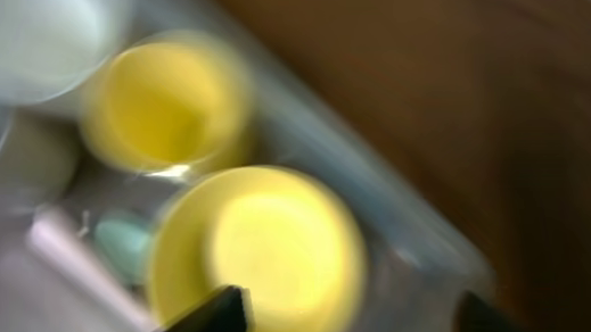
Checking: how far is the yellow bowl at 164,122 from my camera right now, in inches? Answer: 8.9 inches
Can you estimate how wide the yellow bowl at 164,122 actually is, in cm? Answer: 8.8 centimetres
